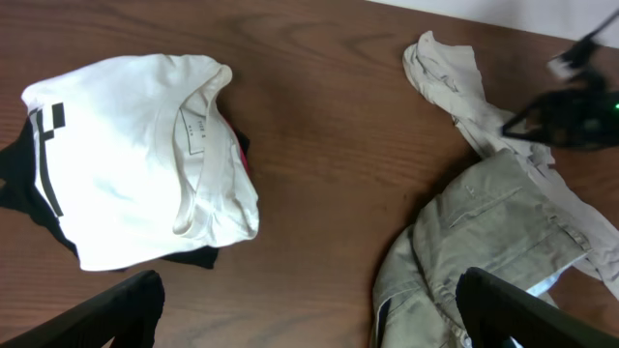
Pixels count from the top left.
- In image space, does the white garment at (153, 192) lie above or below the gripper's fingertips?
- Above
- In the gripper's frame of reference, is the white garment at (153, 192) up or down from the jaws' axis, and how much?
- 7.3 cm down
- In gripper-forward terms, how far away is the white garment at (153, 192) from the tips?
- 18.4 cm
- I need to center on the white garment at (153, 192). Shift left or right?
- Left
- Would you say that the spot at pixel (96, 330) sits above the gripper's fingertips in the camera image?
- No
